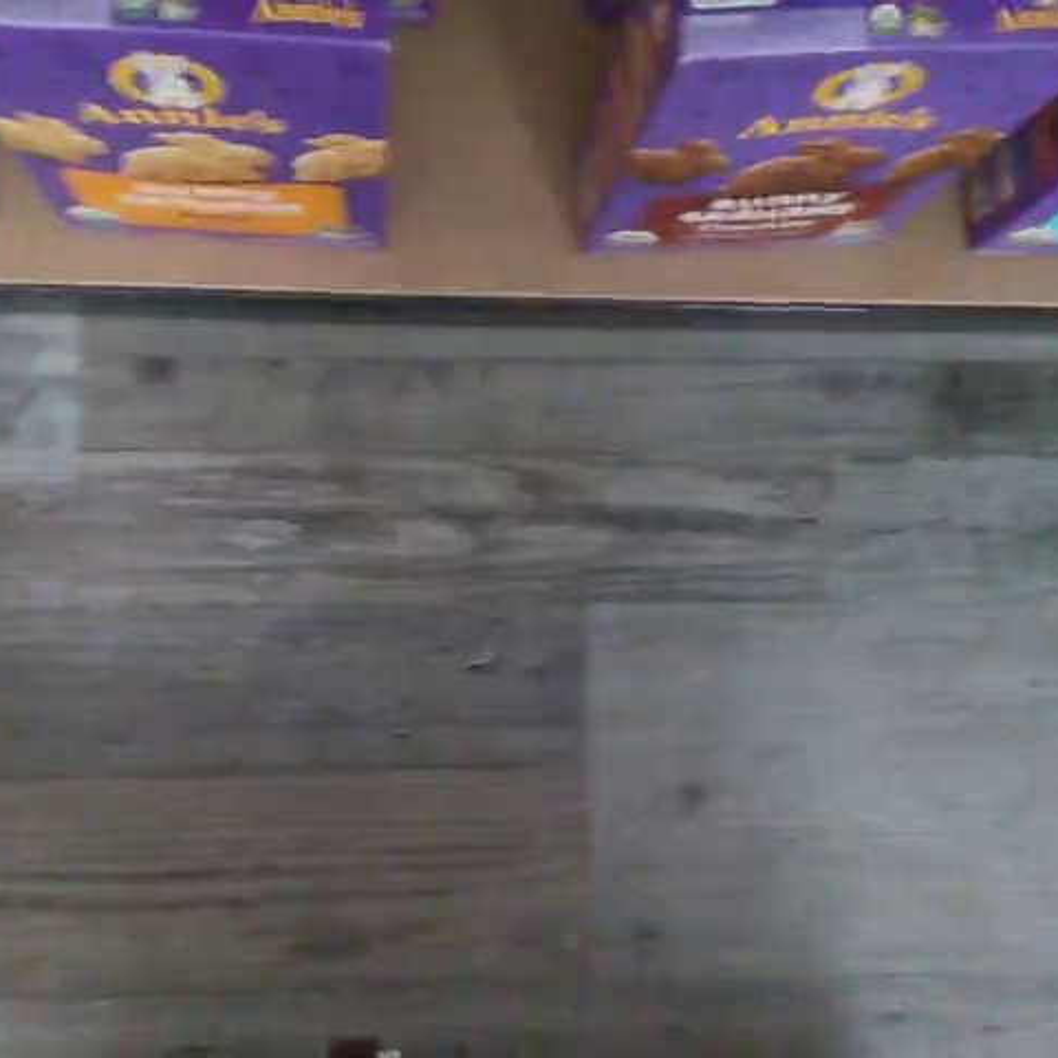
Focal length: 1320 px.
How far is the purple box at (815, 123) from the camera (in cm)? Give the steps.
Physical span ≈ 15.5 cm
Edges: (594, 123), (1017, 123)
Span in the image = 1017 − 594 = 423 px
Depth = focal length × physical span / span in the image = 1320 × 15.5 / 423 = 48.4 cm
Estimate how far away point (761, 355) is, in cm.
67.5
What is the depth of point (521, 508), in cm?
65.9
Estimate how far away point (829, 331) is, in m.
0.679
